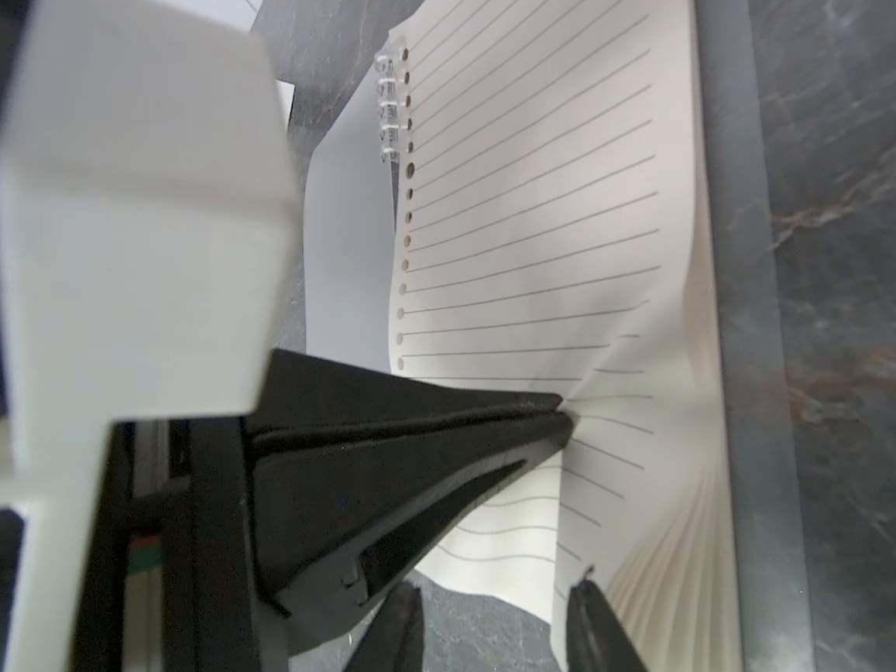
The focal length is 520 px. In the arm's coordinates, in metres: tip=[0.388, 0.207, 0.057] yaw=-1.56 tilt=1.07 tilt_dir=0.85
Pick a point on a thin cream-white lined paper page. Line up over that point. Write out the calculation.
Thin cream-white lined paper page: at (552, 223)
Where the gripper would land: (633, 567)
Gap right in the picture ≈ -0.026 m
Gap up in the picture ≈ 0.083 m
Picture right, in the arm's axes = (cos(yaw), sin(yaw)) = (cos(-1.56), sin(-1.56)) = (0.011, -1.000)
Picture up, in the arm's axes = (-sin(yaw), cos(yaw)) = (1.000, 0.011)
Move = gap right × picture right + gap up × picture up = -0.026 × (0.011, -1.000) + 0.083 × (1.000, 0.011) = (0.083, 0.027) m
New position = tip + move = (0.388, 0.207) + (0.083, 0.027) = (0.471, 0.234) m
Distance to move = √(0.083² + 0.027²) = 0.087 m
Lined up before the move (within 0.02 m)? 0.087 ≥ 0.02, so no
